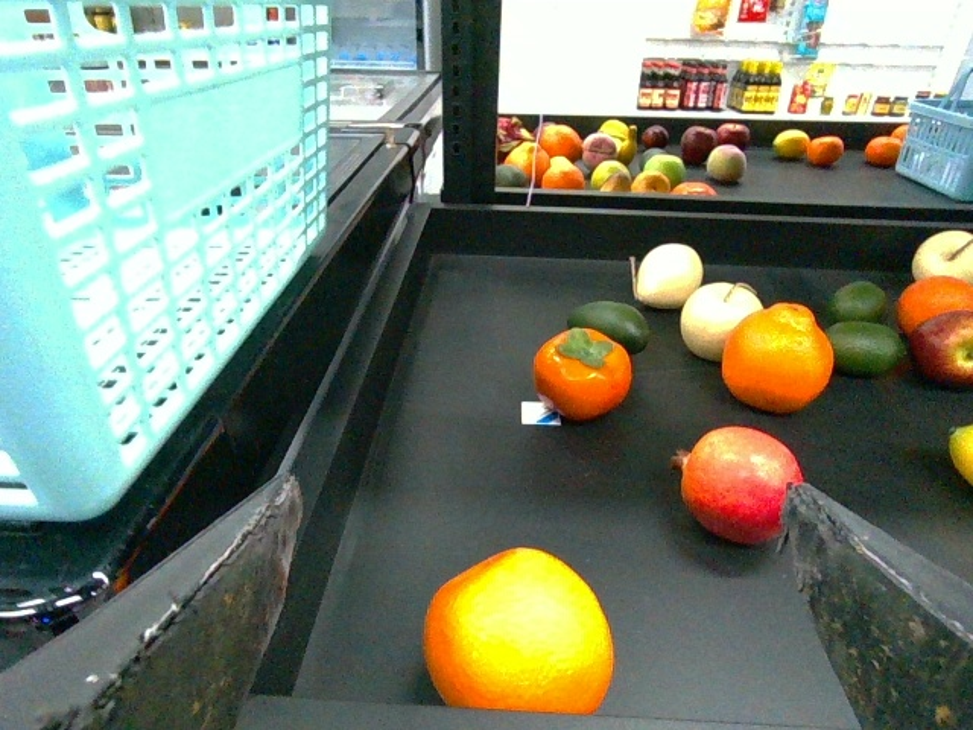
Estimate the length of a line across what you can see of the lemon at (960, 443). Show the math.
Physical span: about 4.2 cm
Opposite edges: (960, 426), (960, 475)
Span in the image = 475 - 426 = 49 px
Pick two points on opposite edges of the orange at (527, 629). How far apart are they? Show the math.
Physical span: about 9.7 cm
Opposite edges: (425, 625), (611, 634)
Span in the image = sqrt((611 - 425)^2 + (634 - 625)^2) = 186 px
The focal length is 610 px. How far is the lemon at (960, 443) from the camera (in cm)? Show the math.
Depth = focal length * physical span / span in the image = 610 * 4.2 / 49 = 52.3 cm
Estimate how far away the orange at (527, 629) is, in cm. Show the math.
Depth = focal length * physical span / span in the image = 610 * 9.7 / 186 = 31.8 cm
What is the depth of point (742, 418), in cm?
58.7
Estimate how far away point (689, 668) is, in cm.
36.4
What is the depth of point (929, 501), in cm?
49.3
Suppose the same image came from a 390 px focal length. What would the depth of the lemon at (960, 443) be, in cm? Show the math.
Depth = focal length * physical span / span in the image = 390 * 4.2 / 49 = 33.4 cm
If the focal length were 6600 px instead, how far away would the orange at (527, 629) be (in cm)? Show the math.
Depth = focal length * physical span / span in the image = 6600 * 9.7 / 186 = 344.2 cm
